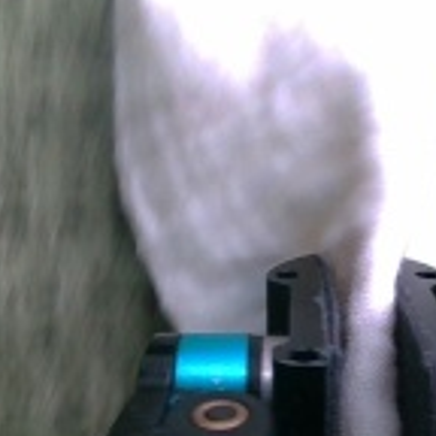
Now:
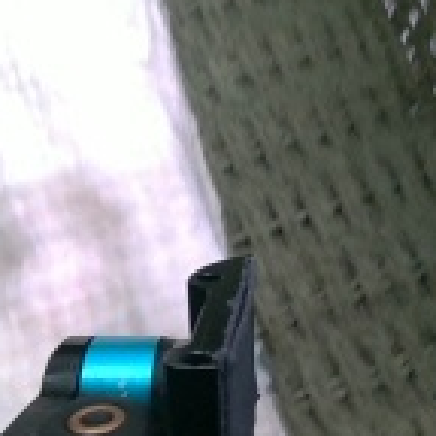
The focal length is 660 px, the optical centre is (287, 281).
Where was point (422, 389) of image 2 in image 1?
out of view
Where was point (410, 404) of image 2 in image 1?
out of view
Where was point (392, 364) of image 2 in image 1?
out of view
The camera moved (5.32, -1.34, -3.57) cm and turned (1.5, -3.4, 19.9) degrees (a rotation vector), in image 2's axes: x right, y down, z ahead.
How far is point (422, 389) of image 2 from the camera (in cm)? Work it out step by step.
In image 1: out of view, so can't triangulate
Estimated depth: about 18.1 cm
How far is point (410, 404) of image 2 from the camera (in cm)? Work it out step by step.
In image 1: out of view, so can't triangulate
Estimated depth: about 17.9 cm
